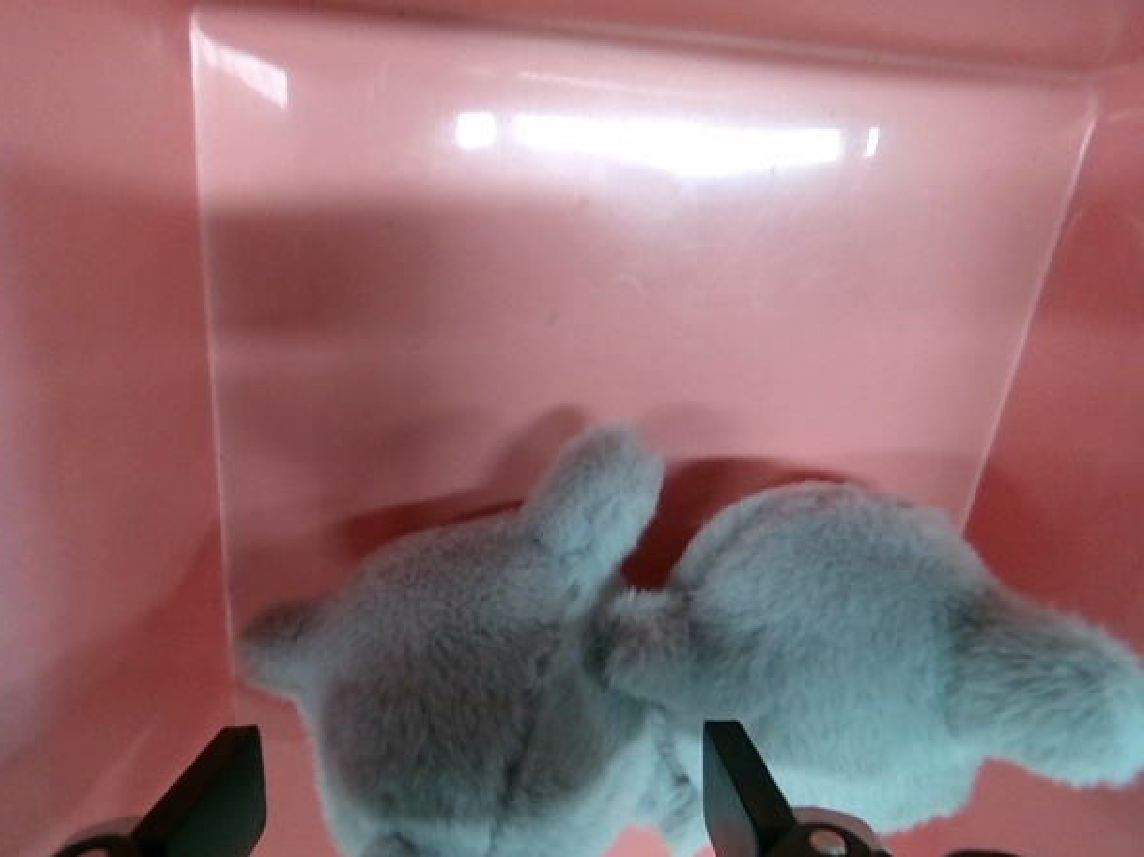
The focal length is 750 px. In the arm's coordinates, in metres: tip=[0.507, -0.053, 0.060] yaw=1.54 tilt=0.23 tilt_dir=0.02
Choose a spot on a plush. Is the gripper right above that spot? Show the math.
Plush: at (503, 703)
Where the gripper would land: (483, 736)
Offset right in the image ≈ 0.005 m
Offset up in the image ≈ 0.011 m
Image right, in the arm's axes = (cos(yaw), sin(yaw)) = (cos(1.54), sin(1.54)) = (0.031, 1.000)
Image up, in the arm's axes = (-sin(yaw), cos(yaw)) = (-1.000, 0.031)
Move = offset right × image right + offset up × image up = 0.005 × (0.031, 1.000) + 0.011 × (-1.000, 0.031) = (-0.011, 0.005) m
New position = tip + move = (0.507, -0.053) + (-0.011, 0.005) = (0.496, -0.048) m
Length of the move = √((-0.011)² + 0.005²) = 0.012 m
Lined up (within 0.02 m)? 0.012 < 0.02, so yes
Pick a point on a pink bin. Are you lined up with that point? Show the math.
Pink bin: at (282, 278)
Where the gripper would land: (483, 736)
Offset right in the image ≈ -0.051 m
Offset up in the image ≈ 0.093 m
Image right, in the arm's axes = (cos(yaw), sin(yaw)) = (cos(1.54), sin(1.54)) = (0.031, 1.000)
Image up, in the arm's axes = (-sin(yaw), cos(yaw)) = (-1.000, 0.031)
Move = offset right × image right + offset up × image up = -0.051 × (0.031, 1.000) + 0.093 × (-1.000, 0.031) = (-0.095, -0.048) m
New position = tip + move = (0.507, -0.053) + (-0.095, -0.048) = (0.412, -0.101) m
Length of the move = √((-0.095)² + (-0.048)²) = 0.106 m
Lined up (within 0.02 m)? 0.106 ≥ 0.02, so no
